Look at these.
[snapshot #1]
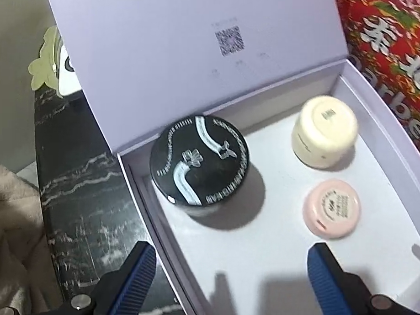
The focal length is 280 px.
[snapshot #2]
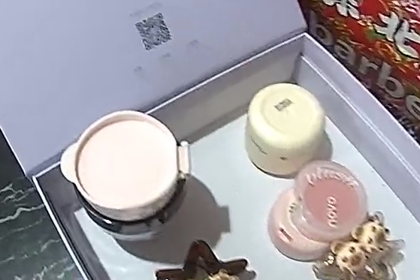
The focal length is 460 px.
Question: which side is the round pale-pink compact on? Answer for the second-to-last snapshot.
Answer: Right

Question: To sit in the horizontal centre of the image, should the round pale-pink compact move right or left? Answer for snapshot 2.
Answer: Left

